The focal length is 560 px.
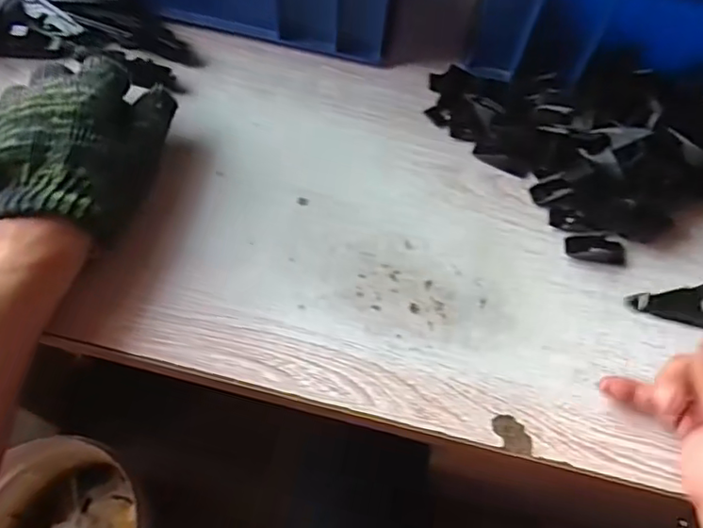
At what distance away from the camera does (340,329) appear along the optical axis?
36.7cm

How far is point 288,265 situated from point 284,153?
0.324 ft

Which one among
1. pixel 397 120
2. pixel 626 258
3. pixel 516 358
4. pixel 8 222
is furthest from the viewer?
pixel 397 120

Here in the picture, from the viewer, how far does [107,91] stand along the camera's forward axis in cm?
37.6

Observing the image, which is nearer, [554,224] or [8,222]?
[8,222]

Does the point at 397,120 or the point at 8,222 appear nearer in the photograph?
the point at 8,222

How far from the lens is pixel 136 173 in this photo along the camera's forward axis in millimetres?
383

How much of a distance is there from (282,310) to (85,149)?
6.20 inches

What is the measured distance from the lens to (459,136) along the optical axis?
0.44 metres

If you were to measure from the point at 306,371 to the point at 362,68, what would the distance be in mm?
265

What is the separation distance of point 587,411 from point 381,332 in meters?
0.14

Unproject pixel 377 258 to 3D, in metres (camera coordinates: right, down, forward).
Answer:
(0.018, -0.004, 0.393)

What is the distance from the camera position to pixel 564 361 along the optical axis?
36.7 cm

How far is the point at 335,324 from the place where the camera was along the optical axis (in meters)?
0.37

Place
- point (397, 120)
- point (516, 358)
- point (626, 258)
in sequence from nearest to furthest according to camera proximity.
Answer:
1. point (516, 358)
2. point (626, 258)
3. point (397, 120)

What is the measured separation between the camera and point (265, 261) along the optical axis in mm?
385

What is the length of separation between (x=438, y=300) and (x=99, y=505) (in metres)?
0.81

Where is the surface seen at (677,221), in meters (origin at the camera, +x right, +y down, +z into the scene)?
(0.241, -0.032, 0.417)

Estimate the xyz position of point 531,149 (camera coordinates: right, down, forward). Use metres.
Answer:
(0.138, -0.088, 0.431)

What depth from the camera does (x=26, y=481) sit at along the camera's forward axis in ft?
2.84

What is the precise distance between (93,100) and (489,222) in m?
0.28

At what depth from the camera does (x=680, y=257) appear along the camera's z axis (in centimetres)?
40.8

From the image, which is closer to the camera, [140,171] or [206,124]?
[140,171]
